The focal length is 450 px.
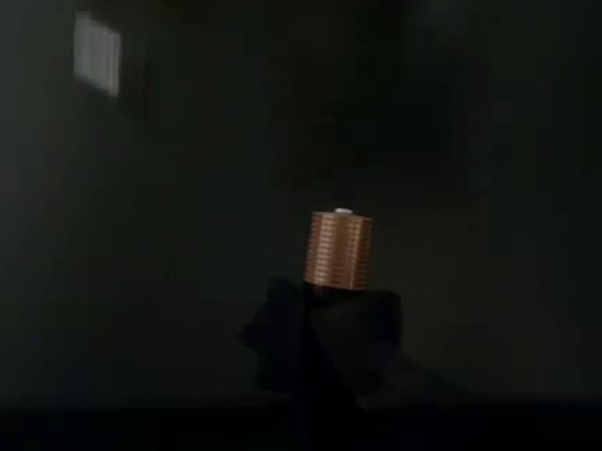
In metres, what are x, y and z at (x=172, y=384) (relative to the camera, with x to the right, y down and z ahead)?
(-0.049, 0.060, 0.166)

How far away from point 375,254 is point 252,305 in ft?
0.172

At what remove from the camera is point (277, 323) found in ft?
0.266

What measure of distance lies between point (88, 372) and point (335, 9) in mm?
203

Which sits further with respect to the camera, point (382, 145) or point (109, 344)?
point (382, 145)

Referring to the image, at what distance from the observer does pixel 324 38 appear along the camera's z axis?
223mm

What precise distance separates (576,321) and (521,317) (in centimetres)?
1.8

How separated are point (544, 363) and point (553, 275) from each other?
0.108 feet

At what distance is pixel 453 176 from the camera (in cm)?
19.5

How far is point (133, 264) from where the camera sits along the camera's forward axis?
0.183m

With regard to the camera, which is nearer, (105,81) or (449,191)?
(449,191)

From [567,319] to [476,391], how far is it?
43mm

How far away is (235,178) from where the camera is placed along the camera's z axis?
19.6 cm

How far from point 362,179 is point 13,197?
15.9 centimetres

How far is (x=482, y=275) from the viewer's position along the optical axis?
18.0cm

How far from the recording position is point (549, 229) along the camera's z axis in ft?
0.611

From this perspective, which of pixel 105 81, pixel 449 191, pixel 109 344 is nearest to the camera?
pixel 109 344

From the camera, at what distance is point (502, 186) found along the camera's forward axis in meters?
0.193

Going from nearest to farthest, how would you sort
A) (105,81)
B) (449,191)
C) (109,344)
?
(109,344)
(449,191)
(105,81)

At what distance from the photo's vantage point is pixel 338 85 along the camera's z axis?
21.2 cm

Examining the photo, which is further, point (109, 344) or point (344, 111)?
point (344, 111)

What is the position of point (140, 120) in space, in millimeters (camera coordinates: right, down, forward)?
(-77, -50, 209)

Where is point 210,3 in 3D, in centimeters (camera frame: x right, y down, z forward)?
(-4.8, -11.8, 23.4)
